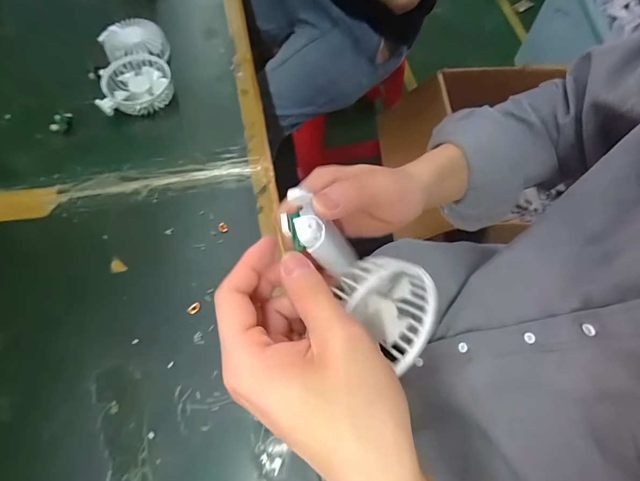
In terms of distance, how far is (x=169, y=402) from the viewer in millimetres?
352

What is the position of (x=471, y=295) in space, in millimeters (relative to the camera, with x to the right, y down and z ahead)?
(181, 65, 417)

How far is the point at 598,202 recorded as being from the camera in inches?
11.64

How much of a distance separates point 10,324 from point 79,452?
0.15 metres

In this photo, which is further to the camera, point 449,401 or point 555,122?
point 449,401

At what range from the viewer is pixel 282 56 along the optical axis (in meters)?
0.76

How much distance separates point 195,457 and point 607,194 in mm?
439

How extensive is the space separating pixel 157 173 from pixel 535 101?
44.4 centimetres

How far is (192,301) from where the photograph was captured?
39.0cm

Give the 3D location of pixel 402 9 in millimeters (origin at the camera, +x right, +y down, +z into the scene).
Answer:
(136, -385, 564)

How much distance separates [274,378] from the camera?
6.08 inches

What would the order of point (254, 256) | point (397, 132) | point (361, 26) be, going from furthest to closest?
point (397, 132) → point (361, 26) → point (254, 256)

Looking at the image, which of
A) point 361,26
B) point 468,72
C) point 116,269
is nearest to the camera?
point 116,269

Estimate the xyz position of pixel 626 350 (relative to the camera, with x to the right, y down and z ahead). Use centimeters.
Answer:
(23.5, 8.4, 27.0)

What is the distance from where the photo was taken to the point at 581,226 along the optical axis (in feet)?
1.02

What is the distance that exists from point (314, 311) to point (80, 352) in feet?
1.04

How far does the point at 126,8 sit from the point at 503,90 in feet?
2.79

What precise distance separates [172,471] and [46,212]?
0.33 metres

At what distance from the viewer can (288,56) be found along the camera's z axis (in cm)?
75.6

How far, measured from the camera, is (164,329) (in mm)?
378

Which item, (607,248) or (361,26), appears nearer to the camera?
(607,248)

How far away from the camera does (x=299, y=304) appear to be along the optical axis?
18.5cm

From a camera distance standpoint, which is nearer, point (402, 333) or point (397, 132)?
point (402, 333)
